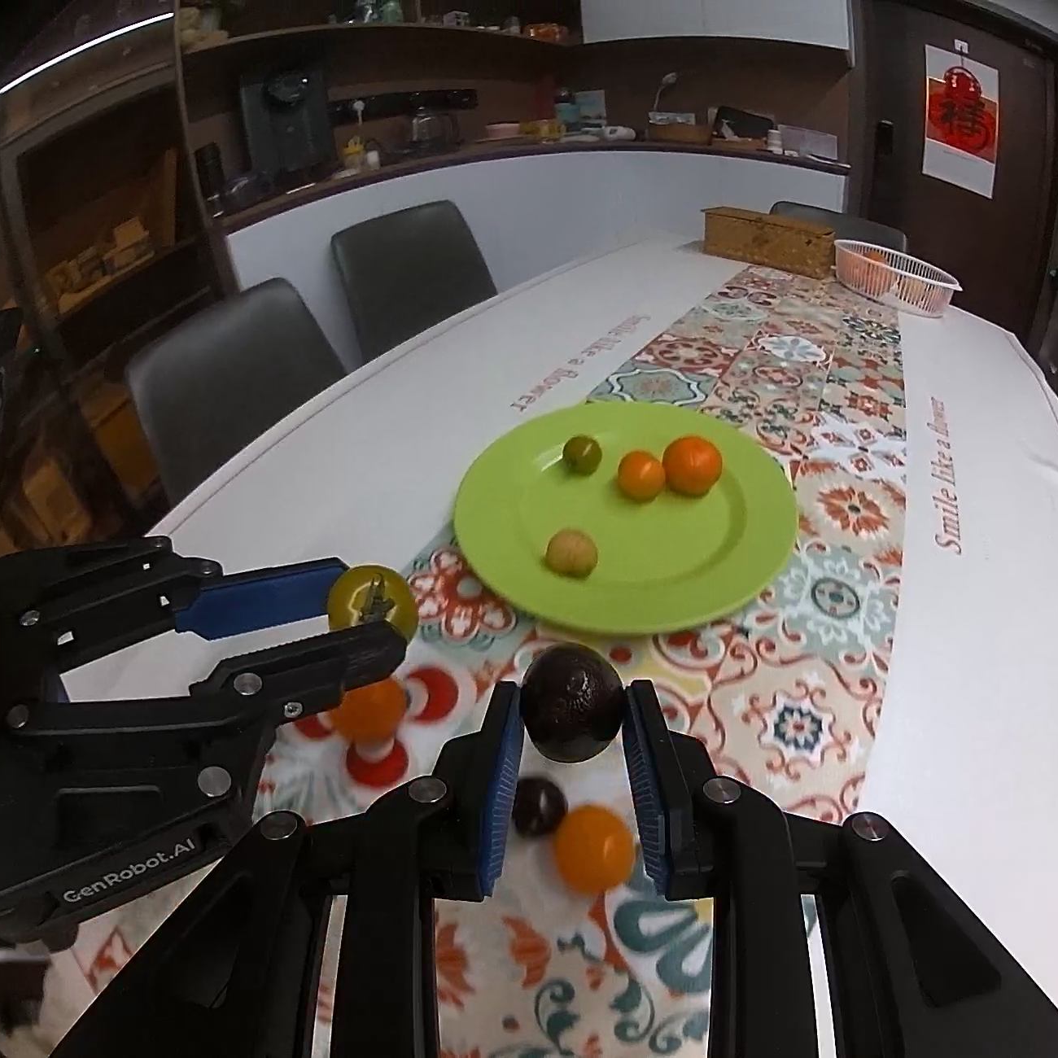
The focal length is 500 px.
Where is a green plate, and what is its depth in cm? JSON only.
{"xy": [676, 560], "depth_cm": 29.5}
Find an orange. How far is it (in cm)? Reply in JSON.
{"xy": [694, 465], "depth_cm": 31.3}
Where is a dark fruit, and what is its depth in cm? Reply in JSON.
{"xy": [572, 692], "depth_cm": 11.3}
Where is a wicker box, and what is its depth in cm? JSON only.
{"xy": [753, 237], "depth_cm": 77.7}
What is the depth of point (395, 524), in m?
0.34
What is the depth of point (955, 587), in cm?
26.9
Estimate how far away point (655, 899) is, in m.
0.17
